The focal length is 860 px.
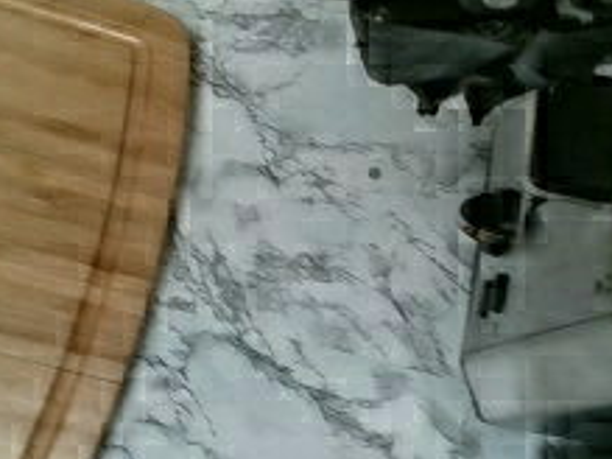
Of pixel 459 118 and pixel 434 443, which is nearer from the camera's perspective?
pixel 434 443

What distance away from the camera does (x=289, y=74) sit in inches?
16.22

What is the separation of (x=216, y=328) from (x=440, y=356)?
102 millimetres

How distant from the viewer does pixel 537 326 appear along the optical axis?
29.7 cm

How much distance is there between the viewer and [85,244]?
1.185 ft

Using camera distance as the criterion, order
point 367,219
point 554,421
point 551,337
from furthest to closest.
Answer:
point 367,219 → point 554,421 → point 551,337

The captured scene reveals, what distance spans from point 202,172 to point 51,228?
73 mm

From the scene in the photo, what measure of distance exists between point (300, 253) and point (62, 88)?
12.6 centimetres

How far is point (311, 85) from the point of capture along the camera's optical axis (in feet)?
1.352

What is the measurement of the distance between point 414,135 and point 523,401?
14.8 centimetres

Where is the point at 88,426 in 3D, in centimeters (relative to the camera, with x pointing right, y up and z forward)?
(-8.8, -7.9, 34.5)

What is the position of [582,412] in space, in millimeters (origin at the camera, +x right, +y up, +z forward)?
(94, -62, 293)

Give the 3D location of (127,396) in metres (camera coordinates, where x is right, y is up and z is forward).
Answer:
(-0.077, -0.071, 0.368)

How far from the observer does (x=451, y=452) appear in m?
0.382

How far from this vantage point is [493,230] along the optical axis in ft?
1.121

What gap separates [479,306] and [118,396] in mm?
155

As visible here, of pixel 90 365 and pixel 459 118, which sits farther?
pixel 459 118

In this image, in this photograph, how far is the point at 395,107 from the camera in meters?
0.415

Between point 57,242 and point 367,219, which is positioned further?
point 367,219

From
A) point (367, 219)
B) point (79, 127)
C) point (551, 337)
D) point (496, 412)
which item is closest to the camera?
point (551, 337)

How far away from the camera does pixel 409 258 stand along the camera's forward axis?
0.399 m

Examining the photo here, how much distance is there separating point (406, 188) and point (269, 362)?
104mm

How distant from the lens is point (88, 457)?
0.343 meters
